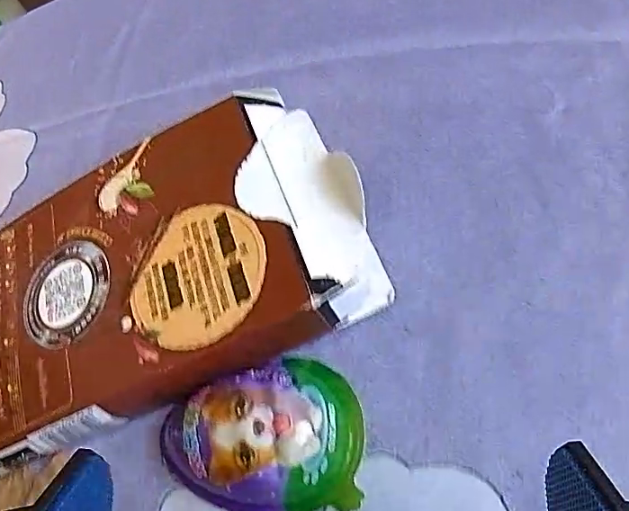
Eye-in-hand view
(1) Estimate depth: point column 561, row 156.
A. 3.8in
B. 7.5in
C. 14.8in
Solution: B.
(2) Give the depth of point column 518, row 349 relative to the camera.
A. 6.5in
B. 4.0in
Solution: A.
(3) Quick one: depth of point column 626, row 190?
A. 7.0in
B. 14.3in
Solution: A.
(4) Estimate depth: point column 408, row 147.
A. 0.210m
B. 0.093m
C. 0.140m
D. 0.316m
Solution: A.
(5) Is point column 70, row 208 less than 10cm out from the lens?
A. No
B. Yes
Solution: A.
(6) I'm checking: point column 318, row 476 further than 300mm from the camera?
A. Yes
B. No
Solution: B.
